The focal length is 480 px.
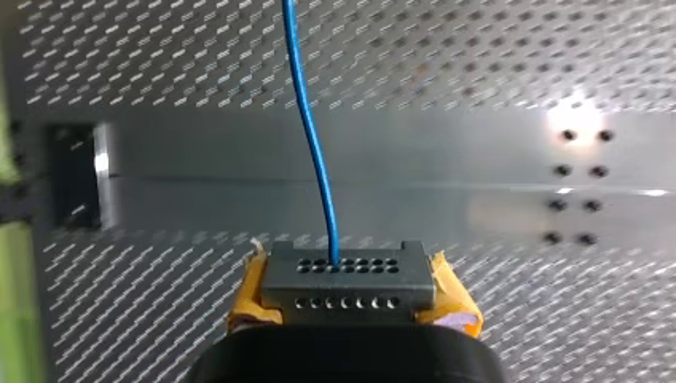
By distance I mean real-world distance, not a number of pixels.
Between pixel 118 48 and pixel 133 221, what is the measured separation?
0.516ft

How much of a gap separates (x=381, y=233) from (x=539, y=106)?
0.174 m

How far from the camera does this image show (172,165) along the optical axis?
0.445m

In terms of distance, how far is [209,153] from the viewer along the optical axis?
44.0 cm

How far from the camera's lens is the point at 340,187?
437 millimetres

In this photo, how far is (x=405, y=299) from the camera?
0.380 ft

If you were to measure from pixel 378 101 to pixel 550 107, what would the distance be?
0.145 meters

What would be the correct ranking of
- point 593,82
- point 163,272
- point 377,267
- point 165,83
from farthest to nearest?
1. point 163,272
2. point 165,83
3. point 593,82
4. point 377,267

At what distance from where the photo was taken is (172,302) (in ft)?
1.565

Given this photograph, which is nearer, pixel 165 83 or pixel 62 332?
pixel 165 83

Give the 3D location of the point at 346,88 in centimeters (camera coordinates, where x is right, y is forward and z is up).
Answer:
(0.6, 41.6, 10.1)

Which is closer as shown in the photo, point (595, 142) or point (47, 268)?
point (595, 142)

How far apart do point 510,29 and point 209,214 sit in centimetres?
31.0

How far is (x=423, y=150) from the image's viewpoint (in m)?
0.423

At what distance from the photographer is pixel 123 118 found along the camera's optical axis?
0.439 meters

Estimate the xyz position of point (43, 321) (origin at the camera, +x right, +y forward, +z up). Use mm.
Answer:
(-304, 494, -119)

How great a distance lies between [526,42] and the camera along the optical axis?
1.303ft

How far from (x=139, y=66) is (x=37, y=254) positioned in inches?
8.54

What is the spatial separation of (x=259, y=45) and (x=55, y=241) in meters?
0.278

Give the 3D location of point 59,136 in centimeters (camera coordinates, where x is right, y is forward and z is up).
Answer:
(-25.8, 44.4, 6.3)

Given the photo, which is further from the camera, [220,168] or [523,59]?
[220,168]

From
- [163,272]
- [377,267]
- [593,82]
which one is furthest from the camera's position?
[163,272]

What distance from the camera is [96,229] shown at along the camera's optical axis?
1.518ft
